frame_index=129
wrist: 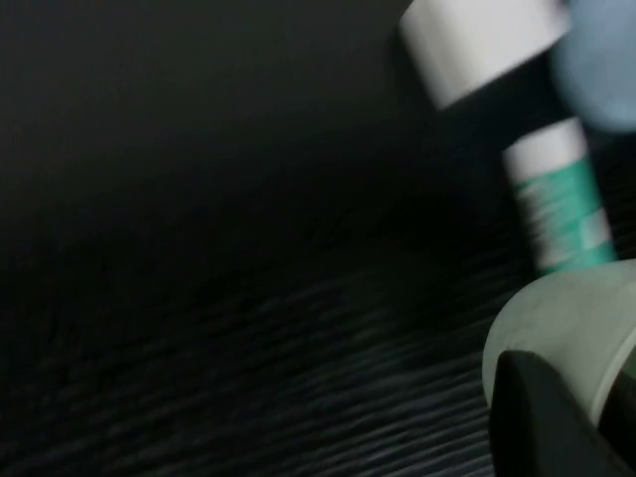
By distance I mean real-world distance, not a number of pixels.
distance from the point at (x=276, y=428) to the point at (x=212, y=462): 26 mm
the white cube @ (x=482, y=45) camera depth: 218 mm
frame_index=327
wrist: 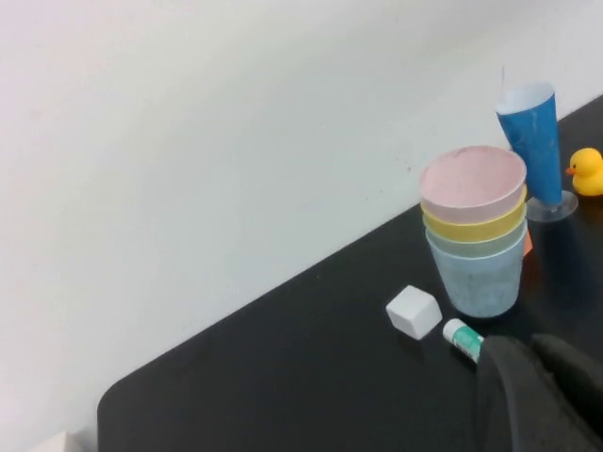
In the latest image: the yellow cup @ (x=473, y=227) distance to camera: 433 mm
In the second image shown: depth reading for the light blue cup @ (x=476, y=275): 477 mm
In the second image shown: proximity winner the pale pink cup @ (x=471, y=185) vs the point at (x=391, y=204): the pale pink cup @ (x=471, y=185)
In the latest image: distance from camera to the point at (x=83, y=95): 531 mm
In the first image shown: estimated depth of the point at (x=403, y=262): 241 mm
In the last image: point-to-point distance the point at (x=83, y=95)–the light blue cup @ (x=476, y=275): 385 mm
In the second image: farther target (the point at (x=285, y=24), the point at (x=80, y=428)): the point at (x=80, y=428)
